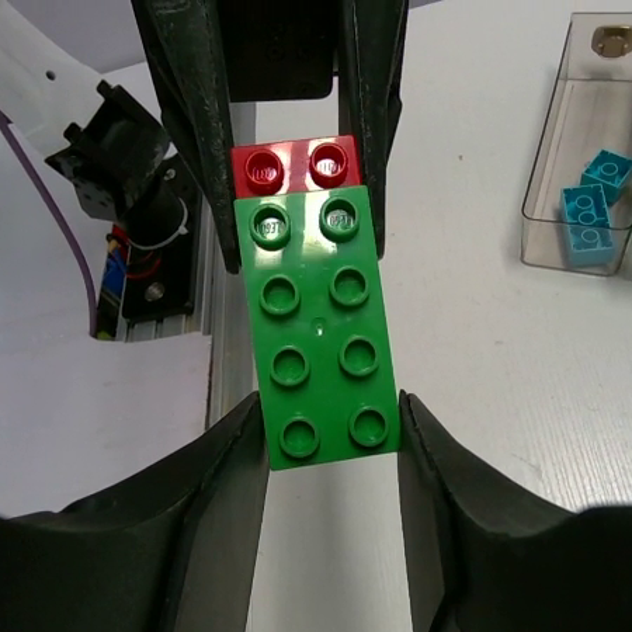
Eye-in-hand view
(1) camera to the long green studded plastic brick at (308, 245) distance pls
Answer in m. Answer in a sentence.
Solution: The long green studded plastic brick at (308, 245) is at a depth of 0.131 m.
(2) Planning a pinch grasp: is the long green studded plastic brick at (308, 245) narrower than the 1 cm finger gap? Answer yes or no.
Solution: no
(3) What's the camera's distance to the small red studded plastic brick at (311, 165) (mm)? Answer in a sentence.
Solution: The small red studded plastic brick at (311, 165) sits 139 mm from the camera.
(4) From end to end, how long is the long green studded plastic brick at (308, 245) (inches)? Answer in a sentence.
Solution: The maximum extent of the long green studded plastic brick at (308, 245) is roughly 2.5 in.
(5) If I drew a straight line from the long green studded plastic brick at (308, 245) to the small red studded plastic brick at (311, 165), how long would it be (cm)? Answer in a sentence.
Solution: A straight line from the long green studded plastic brick at (308, 245) to the small red studded plastic brick at (311, 165) would be 2.3 cm long.
